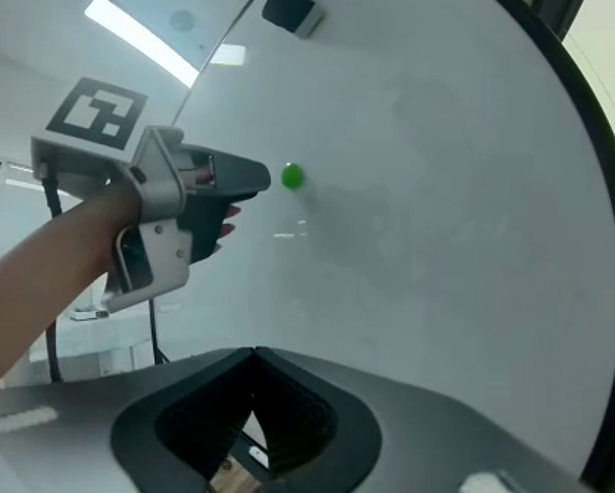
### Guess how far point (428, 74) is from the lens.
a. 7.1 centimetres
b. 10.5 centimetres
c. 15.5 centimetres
c

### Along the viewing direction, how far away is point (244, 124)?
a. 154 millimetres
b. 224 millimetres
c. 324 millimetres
c

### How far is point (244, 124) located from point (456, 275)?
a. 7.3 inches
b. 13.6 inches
b

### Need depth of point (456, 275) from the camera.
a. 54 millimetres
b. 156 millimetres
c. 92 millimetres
b

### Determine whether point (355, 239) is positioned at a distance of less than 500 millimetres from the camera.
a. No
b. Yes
b

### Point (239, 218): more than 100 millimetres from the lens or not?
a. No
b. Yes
b

